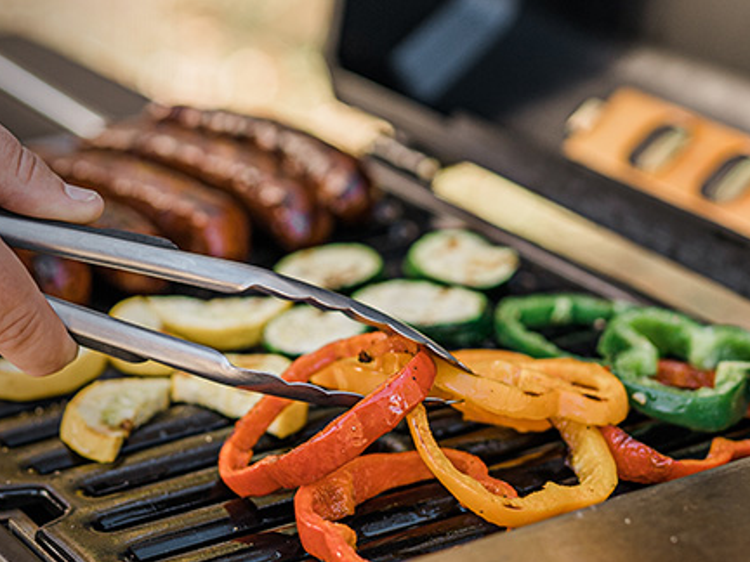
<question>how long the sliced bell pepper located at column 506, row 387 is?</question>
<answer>0.111 m</answer>
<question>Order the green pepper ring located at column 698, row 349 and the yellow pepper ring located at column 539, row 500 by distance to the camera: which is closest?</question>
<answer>the yellow pepper ring</answer>
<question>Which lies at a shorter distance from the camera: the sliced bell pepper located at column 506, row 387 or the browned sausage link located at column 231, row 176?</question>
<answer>the sliced bell pepper</answer>
